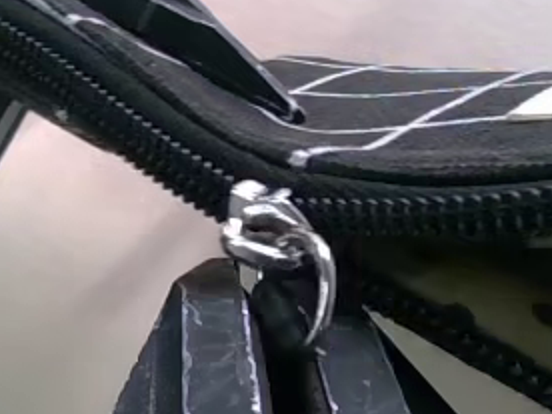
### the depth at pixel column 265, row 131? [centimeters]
9.8 cm

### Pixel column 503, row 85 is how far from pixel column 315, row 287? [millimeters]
55 mm

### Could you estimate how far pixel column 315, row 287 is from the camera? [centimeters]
8.2 cm

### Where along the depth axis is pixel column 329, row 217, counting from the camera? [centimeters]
8.2 cm

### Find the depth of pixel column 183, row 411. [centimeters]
6.3 cm

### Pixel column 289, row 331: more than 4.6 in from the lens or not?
No

